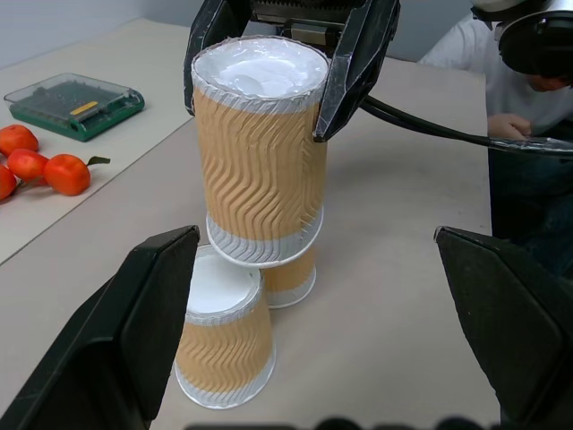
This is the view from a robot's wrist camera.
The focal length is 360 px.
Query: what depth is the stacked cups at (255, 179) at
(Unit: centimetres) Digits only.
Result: 14.4
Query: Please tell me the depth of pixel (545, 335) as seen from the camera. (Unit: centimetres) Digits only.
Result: 6.2
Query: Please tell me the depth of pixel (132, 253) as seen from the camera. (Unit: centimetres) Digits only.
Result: 7.5
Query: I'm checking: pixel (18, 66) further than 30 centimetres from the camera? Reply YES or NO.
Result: YES
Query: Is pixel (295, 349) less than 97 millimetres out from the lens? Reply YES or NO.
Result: NO
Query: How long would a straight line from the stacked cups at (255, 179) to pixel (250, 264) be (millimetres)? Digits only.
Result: 49
